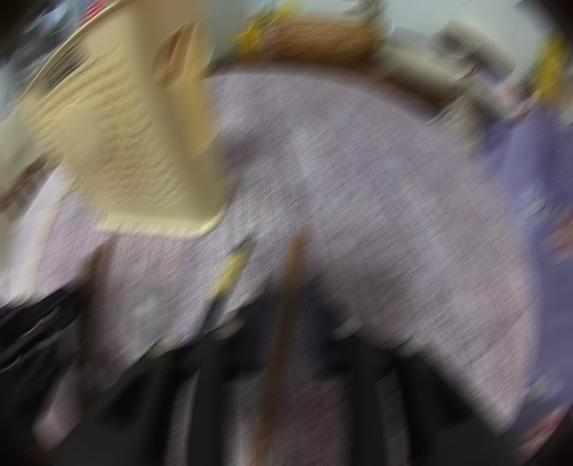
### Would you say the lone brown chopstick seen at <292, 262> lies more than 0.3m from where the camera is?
No.

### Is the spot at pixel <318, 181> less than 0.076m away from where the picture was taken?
No.

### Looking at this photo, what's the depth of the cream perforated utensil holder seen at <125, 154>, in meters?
~0.09m.

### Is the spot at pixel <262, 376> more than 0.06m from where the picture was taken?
Yes.

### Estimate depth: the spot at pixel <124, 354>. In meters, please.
~0.10m.

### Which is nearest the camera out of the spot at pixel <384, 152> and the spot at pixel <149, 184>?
The spot at pixel <149, 184>.

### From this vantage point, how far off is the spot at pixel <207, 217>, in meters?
~0.15m.

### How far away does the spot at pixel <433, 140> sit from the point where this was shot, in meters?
~0.23m.

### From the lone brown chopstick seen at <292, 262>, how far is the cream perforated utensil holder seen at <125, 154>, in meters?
~0.12m.

